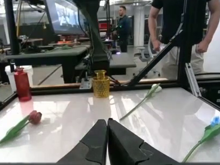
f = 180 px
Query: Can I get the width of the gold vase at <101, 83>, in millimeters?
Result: 59mm, roughly.
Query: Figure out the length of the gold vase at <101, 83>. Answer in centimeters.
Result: close to 9.5cm
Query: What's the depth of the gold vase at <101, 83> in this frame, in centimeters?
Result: The gold vase at <101, 83> sits about 58.6cm away.
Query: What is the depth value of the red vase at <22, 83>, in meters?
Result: Roughly 0.685m from the viewpoint.
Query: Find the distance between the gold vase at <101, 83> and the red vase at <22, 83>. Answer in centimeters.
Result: 31.7cm
